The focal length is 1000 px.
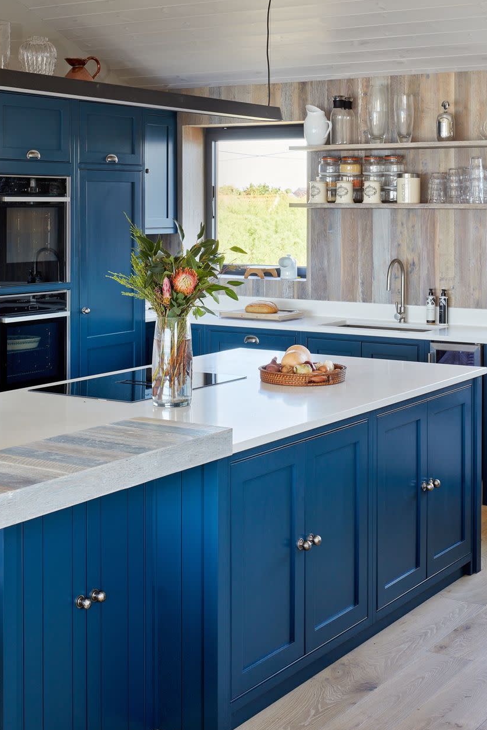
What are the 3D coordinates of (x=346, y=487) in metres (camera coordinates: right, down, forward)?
(0.35, 0.41, 3.35)

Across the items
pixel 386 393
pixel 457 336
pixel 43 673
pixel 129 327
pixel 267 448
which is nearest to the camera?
pixel 43 673

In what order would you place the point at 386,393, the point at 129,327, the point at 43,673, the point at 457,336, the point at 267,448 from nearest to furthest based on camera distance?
1. the point at 43,673
2. the point at 267,448
3. the point at 386,393
4. the point at 457,336
5. the point at 129,327

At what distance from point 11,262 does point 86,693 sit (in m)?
3.10

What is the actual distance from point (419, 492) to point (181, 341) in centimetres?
118

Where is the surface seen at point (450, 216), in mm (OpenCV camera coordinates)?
(1194, -854, 5727)

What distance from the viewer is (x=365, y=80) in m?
5.89

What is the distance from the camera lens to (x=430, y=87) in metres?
5.67

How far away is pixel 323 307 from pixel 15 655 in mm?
4190

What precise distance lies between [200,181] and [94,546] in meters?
4.50

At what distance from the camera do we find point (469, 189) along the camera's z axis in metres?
5.50

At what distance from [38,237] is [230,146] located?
1825 millimetres

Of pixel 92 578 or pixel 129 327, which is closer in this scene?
pixel 92 578

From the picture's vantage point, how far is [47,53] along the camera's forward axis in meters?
4.27

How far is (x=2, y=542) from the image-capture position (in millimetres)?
2289

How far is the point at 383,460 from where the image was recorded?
3.54 metres

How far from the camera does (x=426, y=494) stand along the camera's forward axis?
3827mm

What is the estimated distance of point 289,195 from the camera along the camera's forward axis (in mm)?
6426

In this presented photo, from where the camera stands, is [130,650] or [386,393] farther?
[386,393]

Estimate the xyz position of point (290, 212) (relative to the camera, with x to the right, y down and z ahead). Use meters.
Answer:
(0.30, -0.99, 6.41)

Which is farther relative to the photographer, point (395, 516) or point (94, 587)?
point (395, 516)

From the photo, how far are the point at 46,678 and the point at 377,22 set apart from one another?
3.87 m

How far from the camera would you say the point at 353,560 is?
11.1 feet
